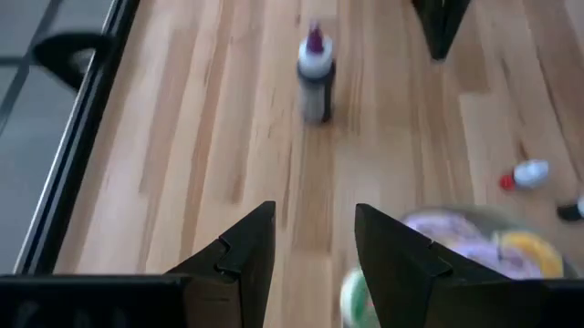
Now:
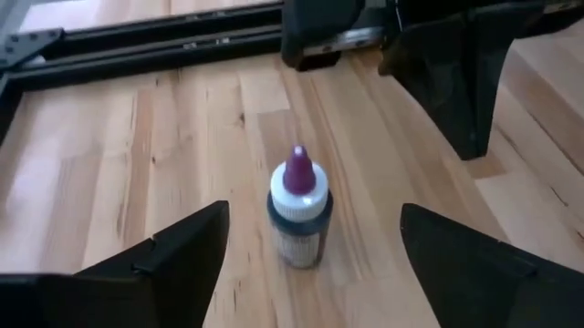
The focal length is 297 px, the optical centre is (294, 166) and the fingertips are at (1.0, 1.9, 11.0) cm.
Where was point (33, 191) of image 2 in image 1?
[154, 50]
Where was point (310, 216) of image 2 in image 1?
[319, 75]
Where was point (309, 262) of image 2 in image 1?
[319, 119]
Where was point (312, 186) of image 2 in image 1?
[321, 51]
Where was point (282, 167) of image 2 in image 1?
[308, 41]
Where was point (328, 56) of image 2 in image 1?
out of view
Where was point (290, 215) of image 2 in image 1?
[307, 71]
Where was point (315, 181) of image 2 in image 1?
[324, 48]
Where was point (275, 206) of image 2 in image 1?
[300, 67]
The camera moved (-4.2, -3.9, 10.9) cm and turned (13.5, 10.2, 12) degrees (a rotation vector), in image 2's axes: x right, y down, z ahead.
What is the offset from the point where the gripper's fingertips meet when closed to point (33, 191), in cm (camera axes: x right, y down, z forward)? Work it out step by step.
Match in image 1: (154, 50)
Lens distortion: small
With the camera's turn undone = (154, 50) rotated by (-13.5, -10.2, -12) degrees = (77, 155)
Shift in x = 77 − 33 = 44 px
Pixels from centre = 77 − 294 = -217 px
Depth = (focal length × move right − pixels from centre × move ahead) ÷ shift = (297 × (-4.2) − (-217) × 10.9) ÷ 44 = (-1247.4 − (-2365.3)) ÷ 44 = 1117.9 ÷ 44 = 25.4 cm
Right of the camera ≈ -22.7 cm
Down from the camera ≈ 2.2 cm
Offset = (right, down, depth) − fingertips = (-22.7, 2.2, 25.4) − (1.0, 1.9, 11.0) = (-23.7, 0.3, 14.4) cm
Between the fingers? no
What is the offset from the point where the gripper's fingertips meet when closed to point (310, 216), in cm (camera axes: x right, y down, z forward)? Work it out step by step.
Match in image 1: (319, 75)
Lens distortion: small
With the camera's turn undone = (319, 75) rotated by (-13.5, -10.2, -12) degrees = (255, 149)
Shift in y = 149 − 216 = -67 px
Pixels from centre = 149 − 166 = -17 px
Depth = (focal length × move down − pixels from centre × move ahead) ÷ shift = (297 × (-3.9) − (-17) × 10.9) ÷ (-67) = (-1158.3 − (-185.3)) ÷ (-67) = -973 ÷ (-67) = 14.5 cm
Right of the camera = (x − centre x) × depth ÷ focal length = (310 − 294) × 14.5 ÷ 297 = 0.8 cm
Down from the camera = (y − centre y) × depth ÷ focal length = (216 − 166) × 14.5 ÷ 297 = 2.4 cm
Offset = (right, down, depth) − fingertips = (0.8, 2.4, 14.5) − (1.0, 1.9, 11.0) = (-0.2, 0.5, 3.5) cm
Between the fingers? no
